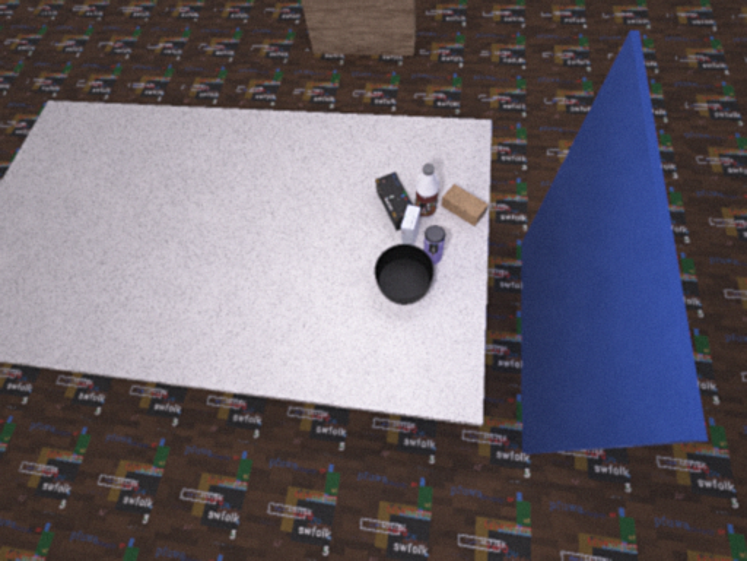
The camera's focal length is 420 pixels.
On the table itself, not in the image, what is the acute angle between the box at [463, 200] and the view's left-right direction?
~40°
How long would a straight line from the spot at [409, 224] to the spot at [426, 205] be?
~11.1 cm
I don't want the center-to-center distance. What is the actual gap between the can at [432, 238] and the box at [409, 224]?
~3.2 cm
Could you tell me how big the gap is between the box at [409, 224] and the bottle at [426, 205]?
~4.0 cm
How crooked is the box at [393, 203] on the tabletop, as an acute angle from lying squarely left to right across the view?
~68°
